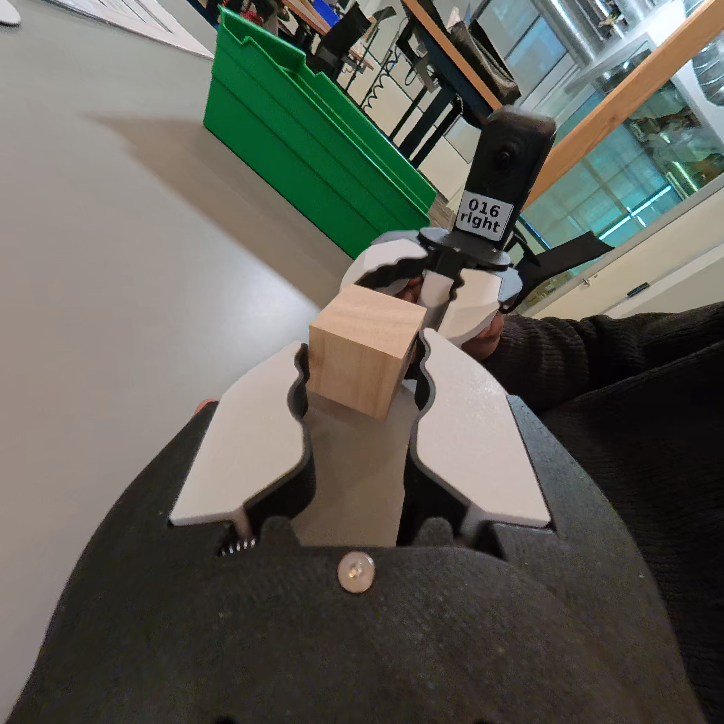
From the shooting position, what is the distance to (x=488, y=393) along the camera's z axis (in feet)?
0.30

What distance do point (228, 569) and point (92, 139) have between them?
33.1 centimetres

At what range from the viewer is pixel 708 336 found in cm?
27.9

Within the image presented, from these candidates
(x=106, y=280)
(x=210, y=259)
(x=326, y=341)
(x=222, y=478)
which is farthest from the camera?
(x=210, y=259)

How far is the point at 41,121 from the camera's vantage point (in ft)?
0.70

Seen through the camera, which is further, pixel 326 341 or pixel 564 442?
pixel 564 442

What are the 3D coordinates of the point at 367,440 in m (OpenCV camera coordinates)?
(0.004, 0.061, 0.239)

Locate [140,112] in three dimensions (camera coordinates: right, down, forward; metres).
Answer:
(-0.211, -0.238, 0.294)

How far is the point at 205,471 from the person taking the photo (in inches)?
2.78

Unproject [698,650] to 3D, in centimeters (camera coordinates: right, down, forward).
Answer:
(18.1, 15.5, 16.5)

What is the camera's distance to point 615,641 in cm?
4.5

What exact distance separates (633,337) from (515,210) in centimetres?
21.8

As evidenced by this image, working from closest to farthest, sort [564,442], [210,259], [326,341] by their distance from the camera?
[326,341] < [210,259] < [564,442]

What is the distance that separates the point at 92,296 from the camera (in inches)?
6.66

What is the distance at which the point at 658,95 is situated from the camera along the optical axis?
3599 millimetres

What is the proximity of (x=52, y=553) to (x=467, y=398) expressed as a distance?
0.505 feet

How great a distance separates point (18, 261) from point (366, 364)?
0.19 metres

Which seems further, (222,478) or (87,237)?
(87,237)

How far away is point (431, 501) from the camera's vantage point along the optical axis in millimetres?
70

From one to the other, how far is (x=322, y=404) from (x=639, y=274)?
3.65 metres

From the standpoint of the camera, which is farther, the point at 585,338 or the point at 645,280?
the point at 645,280

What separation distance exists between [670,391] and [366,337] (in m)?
0.30

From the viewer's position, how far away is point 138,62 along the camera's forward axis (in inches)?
13.59
